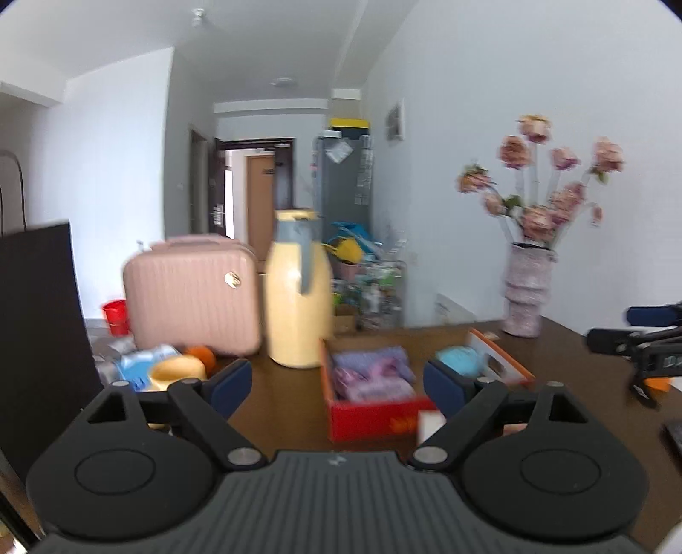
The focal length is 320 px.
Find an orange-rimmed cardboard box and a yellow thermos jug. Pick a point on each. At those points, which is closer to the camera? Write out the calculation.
Orange-rimmed cardboard box: at (373, 420), depth: about 40.7 cm
Yellow thermos jug: at (299, 301), depth: about 60.6 cm
Comparison: 40.7 < 60.6
Answer: orange-rimmed cardboard box
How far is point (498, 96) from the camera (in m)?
1.027
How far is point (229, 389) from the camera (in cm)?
11.1
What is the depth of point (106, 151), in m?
2.222
